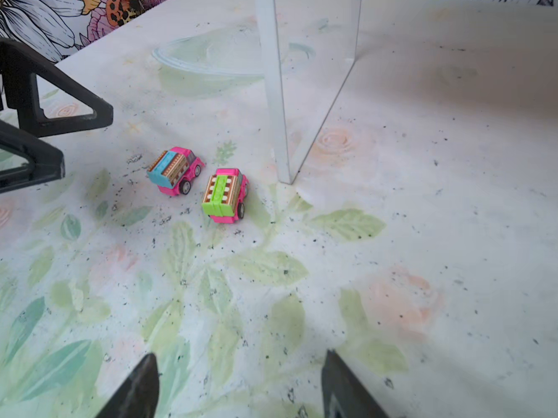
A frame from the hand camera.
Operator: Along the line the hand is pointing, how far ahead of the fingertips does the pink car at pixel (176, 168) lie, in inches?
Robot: approximately 7.1 in
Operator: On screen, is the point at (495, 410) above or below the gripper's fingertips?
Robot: below
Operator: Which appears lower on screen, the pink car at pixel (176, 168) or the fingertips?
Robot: the fingertips
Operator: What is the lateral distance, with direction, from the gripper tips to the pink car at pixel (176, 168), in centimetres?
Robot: left 5.4 cm
